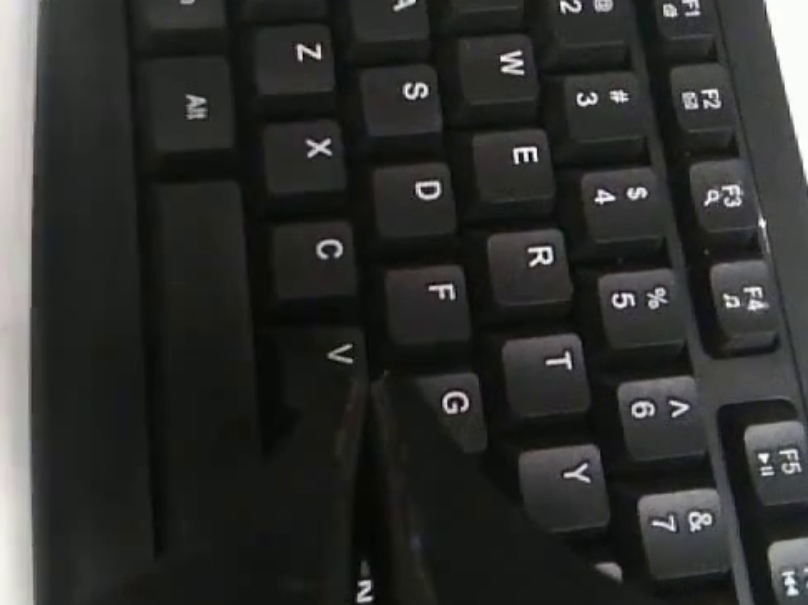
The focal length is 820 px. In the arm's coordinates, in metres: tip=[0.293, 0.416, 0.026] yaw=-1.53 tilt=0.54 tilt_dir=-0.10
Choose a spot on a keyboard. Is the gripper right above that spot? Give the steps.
Keyboard: pixel (451, 135)
Where the gripper would land: (354, 467)
Error right in the image ≈ 0.017 m
Error up in the image ≈ 0.060 m
Image right, in the arm's axes = (cos(yaw), sin(yaw)) = (cos(-1.53), sin(-1.53)) = (0.041, -0.999)
Image up, in the arm's axes = (-sin(yaw), cos(yaw)) = (0.999, 0.041)
Move = error right × image right + error up × image up = 0.017 × (0.041, -0.999) + 0.060 × (0.999, 0.041) = (0.061, -0.015) m
Target = tip + move = (0.293, 0.416) + (0.061, -0.015) = (0.354, 0.401) m
Distance to move = √(0.061² + (-0.015)²) = 0.063 m
Lined up (within 0.02 m)? 0.063 ≥ 0.02, so no
